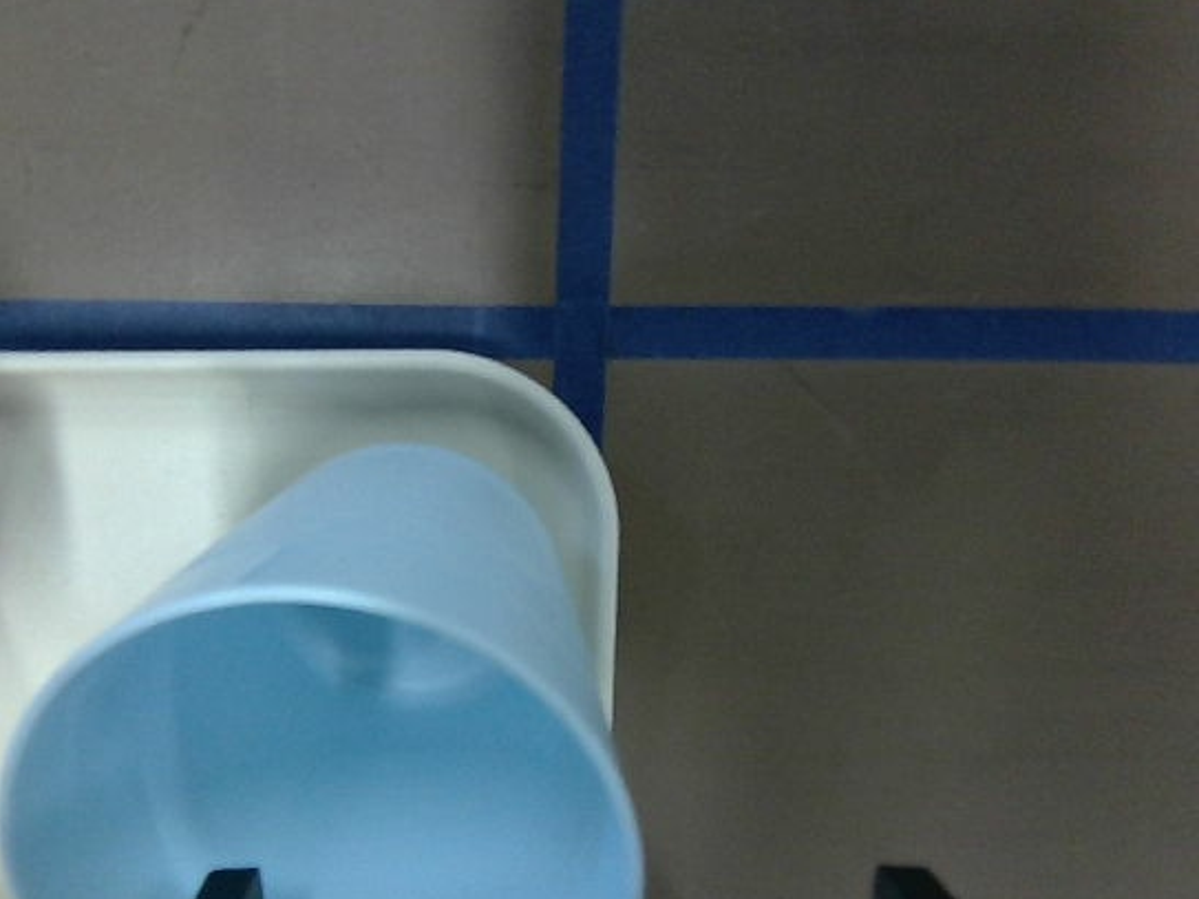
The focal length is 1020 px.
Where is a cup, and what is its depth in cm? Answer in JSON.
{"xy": [347, 707], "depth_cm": 19.4}
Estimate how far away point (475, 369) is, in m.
0.184
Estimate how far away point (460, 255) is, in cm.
18.6
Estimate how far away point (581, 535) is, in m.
0.195
